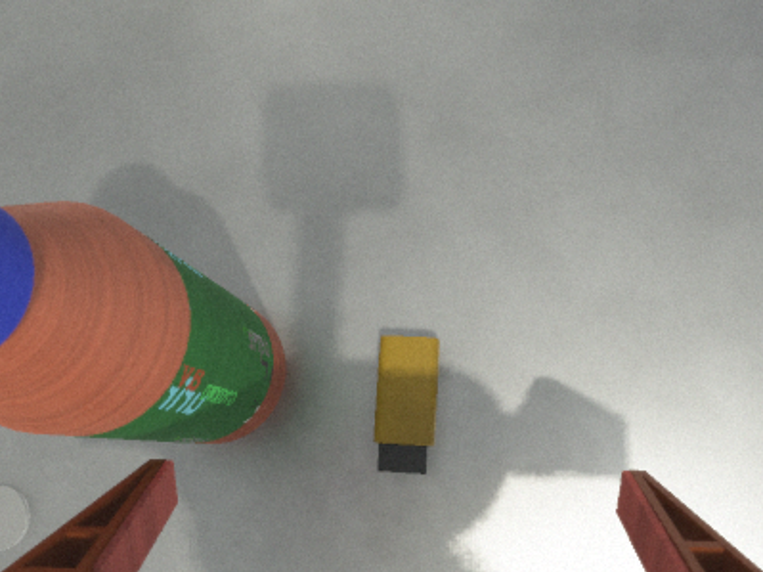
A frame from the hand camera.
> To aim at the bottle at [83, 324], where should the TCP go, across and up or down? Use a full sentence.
Before approaching the bottle at [83, 324], the arm must first move 5.7 cm to the left and 4.1 cm up.
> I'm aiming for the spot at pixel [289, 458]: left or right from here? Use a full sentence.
To center on the spot at pixel [289, 458], the arm must translate left.
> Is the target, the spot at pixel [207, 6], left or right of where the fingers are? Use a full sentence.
For alignment with the spot at pixel [207, 6], the direction of travel is left.
